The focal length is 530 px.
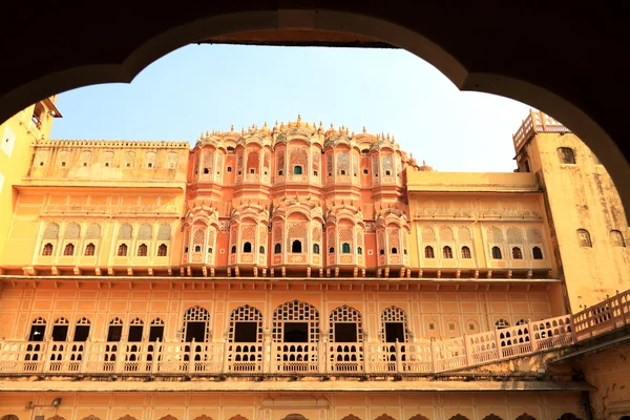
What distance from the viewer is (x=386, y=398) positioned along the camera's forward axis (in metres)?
16.5

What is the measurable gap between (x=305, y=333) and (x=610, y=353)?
1008 centimetres

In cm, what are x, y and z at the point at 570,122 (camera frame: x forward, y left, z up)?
(252, -121, 41)

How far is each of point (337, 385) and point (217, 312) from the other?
598 cm

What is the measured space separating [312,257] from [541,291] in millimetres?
9049

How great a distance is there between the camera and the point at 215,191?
21.8 metres

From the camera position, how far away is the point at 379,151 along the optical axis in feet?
74.6

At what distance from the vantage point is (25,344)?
17.2 m

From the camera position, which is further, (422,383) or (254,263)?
(254,263)

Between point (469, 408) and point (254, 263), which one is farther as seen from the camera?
point (254, 263)

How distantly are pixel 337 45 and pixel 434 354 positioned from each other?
15.1 metres

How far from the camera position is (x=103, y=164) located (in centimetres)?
2206

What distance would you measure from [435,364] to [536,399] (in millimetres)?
3260

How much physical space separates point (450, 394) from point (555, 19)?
15.7m

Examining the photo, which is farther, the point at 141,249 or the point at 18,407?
the point at 141,249

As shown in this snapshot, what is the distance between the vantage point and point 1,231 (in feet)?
65.5

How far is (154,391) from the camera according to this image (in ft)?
52.6

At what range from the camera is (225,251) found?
20.7 metres

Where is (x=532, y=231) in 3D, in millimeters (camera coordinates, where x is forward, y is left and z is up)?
(21516, -8797, -869)

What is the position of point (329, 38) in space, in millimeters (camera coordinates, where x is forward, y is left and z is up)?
(3209, -85, 1034)

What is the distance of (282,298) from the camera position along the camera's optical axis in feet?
66.3
